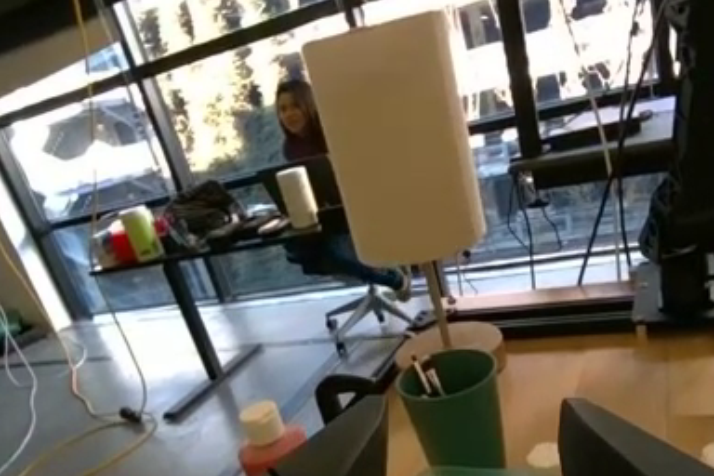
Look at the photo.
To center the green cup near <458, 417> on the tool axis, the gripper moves 2.1 cm right and 17.9 cm down.
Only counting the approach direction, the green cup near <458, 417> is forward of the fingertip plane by 32.3 cm.
